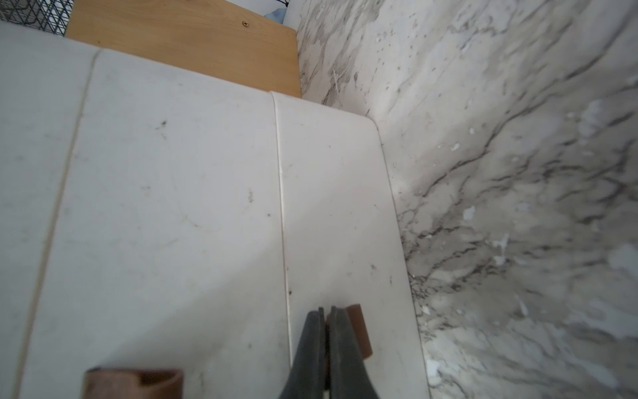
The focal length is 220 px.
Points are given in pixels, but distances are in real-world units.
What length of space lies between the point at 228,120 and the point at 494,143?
12.2 centimetres

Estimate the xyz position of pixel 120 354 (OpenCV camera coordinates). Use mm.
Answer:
(-62, 45, 69)

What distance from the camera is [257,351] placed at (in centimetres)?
8.5

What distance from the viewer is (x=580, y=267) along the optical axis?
0.074m

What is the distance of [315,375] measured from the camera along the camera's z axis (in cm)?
6.4

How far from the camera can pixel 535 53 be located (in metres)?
0.086

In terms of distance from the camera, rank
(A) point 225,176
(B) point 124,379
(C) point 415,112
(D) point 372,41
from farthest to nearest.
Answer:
(D) point 372,41 > (C) point 415,112 > (A) point 225,176 > (B) point 124,379

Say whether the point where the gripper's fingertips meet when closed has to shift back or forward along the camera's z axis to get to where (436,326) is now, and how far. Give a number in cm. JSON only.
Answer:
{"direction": "forward", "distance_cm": 2.2}

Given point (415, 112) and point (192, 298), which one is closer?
point (192, 298)

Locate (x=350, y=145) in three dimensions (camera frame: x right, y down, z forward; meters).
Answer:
(0.019, -0.032, 0.144)

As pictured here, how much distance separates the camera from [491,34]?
3.92 inches

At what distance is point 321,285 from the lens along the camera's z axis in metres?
0.106

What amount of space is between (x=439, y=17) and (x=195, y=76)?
13.2cm

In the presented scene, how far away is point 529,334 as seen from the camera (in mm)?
84

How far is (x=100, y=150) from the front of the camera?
8.2cm

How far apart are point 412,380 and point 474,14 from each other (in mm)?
170

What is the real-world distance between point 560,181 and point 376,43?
14.3cm

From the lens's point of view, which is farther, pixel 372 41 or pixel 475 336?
pixel 372 41

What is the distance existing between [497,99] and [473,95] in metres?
0.011

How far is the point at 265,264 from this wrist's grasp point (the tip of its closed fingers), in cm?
3.4

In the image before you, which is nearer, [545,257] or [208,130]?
[545,257]

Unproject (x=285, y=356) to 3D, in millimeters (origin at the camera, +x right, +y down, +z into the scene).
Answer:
(-14, 59, 89)

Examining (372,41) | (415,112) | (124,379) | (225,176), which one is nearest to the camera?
(124,379)

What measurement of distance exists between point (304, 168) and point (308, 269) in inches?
1.93

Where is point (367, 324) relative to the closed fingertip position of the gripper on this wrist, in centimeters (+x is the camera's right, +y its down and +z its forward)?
(2.3, 0.8, 1.5)

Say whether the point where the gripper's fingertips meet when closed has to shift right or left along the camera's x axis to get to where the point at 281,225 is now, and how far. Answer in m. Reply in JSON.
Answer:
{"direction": "left", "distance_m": 0.019}

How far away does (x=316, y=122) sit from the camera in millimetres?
137
